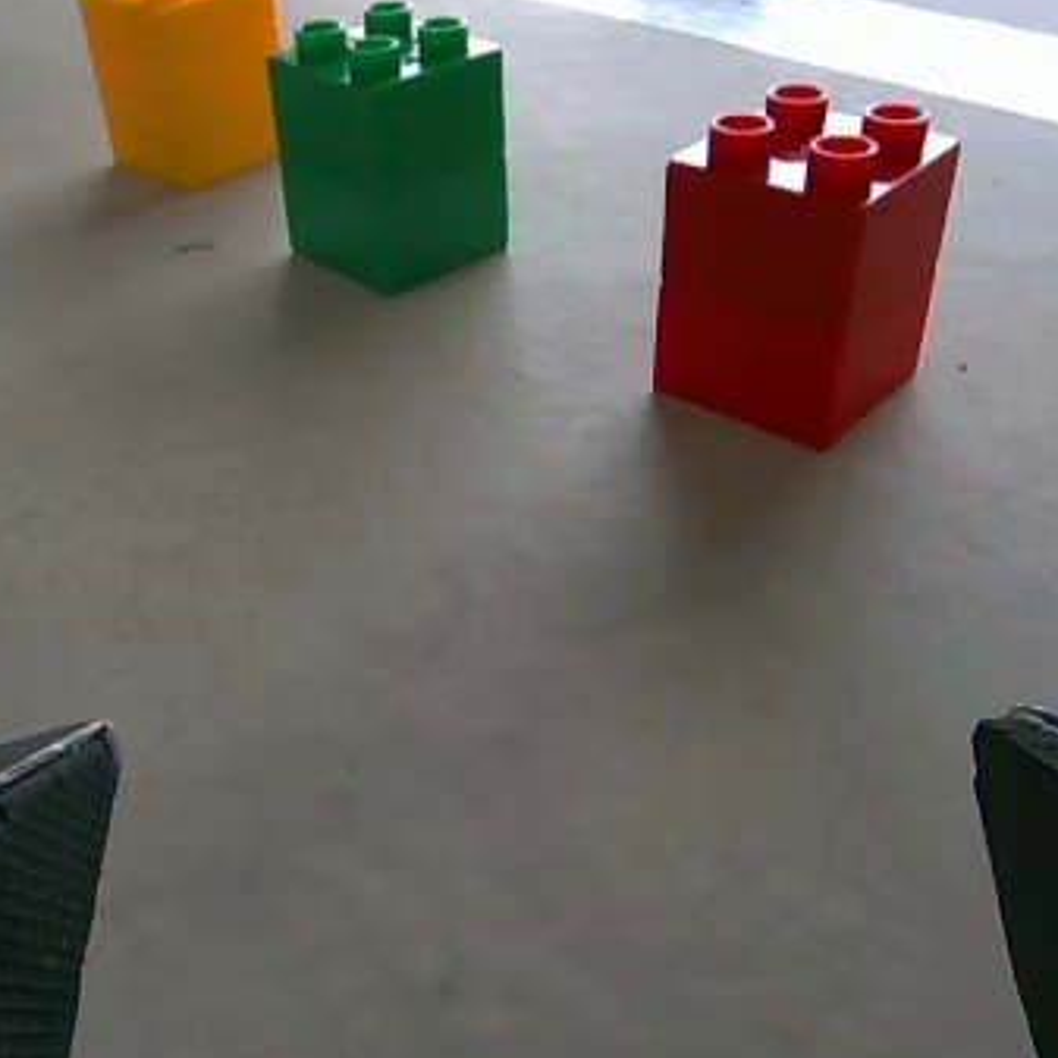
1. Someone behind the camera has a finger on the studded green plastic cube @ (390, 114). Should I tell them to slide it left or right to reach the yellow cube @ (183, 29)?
Left.
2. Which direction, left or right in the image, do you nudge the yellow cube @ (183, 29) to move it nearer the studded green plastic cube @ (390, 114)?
Right.
